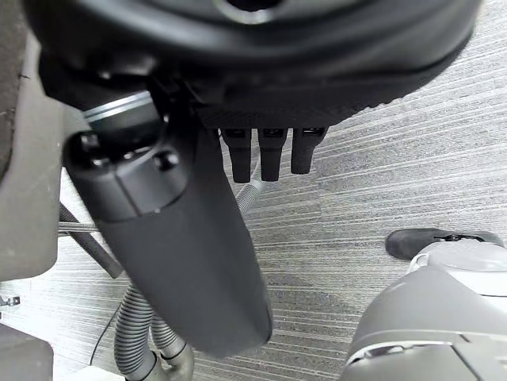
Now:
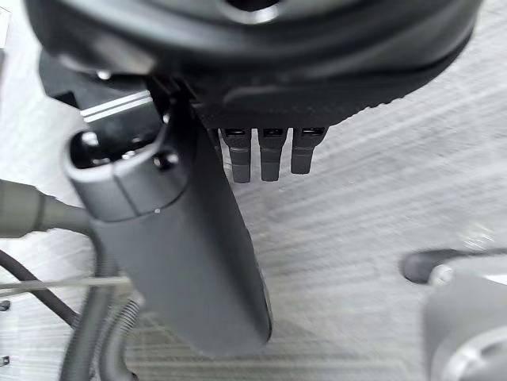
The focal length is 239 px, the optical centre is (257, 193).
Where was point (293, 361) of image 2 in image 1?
[327, 333]
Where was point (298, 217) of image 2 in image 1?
[354, 187]
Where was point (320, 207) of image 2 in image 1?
[383, 178]
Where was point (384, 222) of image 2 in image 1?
[459, 202]
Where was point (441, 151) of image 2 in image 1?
out of view
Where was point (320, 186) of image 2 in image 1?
[386, 155]
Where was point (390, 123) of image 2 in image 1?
[484, 90]
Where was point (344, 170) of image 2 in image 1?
[420, 139]
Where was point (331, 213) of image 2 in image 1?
[396, 185]
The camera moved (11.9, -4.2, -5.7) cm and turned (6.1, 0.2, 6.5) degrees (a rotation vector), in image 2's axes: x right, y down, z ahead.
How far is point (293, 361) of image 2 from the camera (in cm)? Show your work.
Match in image 1: (327, 333)
Lens distortion: small
Corrected for the turn = (327, 333) rotated by (-6.1, -0.2, -6.5) degrees = (349, 360)
Shift in x = 349 - 293 = 56 px
Pixels from centre = 349 - 257 = 92 px
Depth = (focal length · move right - pixels from centre · move ahead) / shift = (239 · 11.9 - 92 · (-5.7)) / 56 = (2844.1 - (-524.4)) / 56 = 3368.5 / 56 = 60.2 cm
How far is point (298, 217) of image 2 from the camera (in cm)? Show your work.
Match in image 1: (354, 187)
Lens distortion: small
Corrected for the turn = (354, 187) rotated by (-6.1, -0.2, -6.5) degrees = (353, 202)
Shift in x = 353 - 298 = 55 px
Pixels from centre = 353 - 257 = 96 px
Depth = (focal length · move right - pixels from centre · move ahead) / shift = (239 · 11.9 - 96 · (-5.7)) / 55 = (2844.1 - (-547.2)) / 55 = 3391.3 / 55 = 61.7 cm
